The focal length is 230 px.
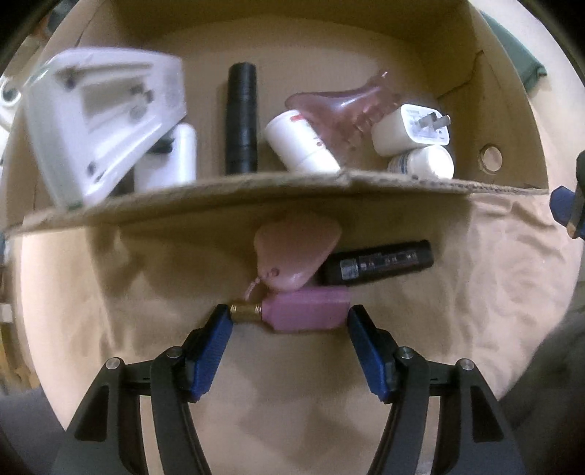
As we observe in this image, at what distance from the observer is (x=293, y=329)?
0.110 m

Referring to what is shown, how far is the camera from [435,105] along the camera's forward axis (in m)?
0.151

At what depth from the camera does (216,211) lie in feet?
0.407

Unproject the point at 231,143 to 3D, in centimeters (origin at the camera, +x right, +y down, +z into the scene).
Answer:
(-3.6, -6.5, 12.6)

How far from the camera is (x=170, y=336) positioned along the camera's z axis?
0.111 metres

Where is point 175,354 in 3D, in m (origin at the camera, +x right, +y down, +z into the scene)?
(-0.044, 0.041, 0.072)

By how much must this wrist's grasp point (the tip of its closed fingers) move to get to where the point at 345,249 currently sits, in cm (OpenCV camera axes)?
(3.3, -3.4, 0.1)

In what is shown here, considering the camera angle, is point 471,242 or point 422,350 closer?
point 422,350

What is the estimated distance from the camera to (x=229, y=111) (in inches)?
4.91

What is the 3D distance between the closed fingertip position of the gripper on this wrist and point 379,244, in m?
0.068

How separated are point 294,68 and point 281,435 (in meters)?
0.257

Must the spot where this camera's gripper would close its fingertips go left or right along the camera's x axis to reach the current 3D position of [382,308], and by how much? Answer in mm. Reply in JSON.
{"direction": "right", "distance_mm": 57}

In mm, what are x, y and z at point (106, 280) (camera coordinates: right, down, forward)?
(-120, 21, 110)

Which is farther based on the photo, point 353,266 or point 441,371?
point 353,266

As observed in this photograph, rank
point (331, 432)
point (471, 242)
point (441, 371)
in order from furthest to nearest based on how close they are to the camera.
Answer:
point (471, 242)
point (331, 432)
point (441, 371)

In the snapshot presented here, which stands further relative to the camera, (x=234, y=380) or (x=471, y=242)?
(x=471, y=242)

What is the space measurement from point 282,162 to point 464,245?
0.512 ft

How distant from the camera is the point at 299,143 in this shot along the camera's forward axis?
0.387 ft

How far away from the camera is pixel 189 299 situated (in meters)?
0.116

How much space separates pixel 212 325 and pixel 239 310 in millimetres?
19

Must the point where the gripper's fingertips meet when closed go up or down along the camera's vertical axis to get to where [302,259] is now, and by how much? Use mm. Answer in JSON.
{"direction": "up", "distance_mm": 29}

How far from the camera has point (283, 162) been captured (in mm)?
126

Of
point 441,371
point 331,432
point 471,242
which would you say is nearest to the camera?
point 441,371

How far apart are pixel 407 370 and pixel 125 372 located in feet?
0.349

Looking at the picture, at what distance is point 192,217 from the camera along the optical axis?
123 mm

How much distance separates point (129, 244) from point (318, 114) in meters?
0.154

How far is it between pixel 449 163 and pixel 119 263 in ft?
0.728
